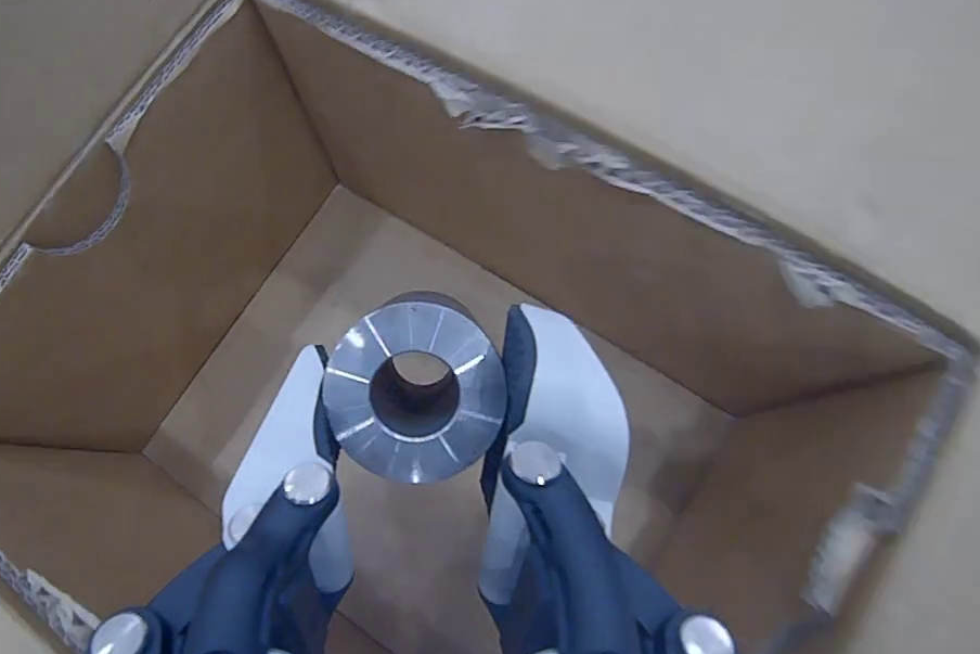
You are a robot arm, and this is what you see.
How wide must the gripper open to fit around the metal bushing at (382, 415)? 3.6 cm
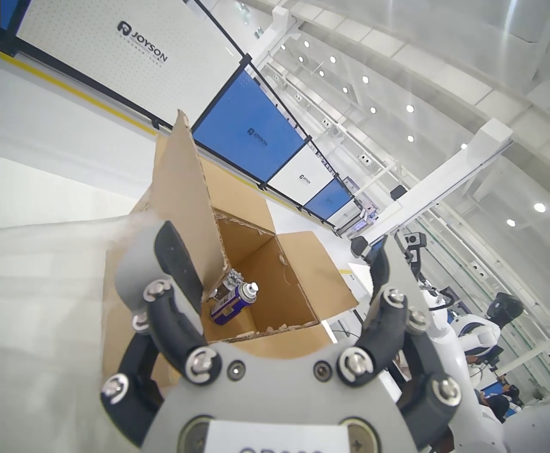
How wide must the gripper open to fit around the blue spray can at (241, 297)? 3.9 cm
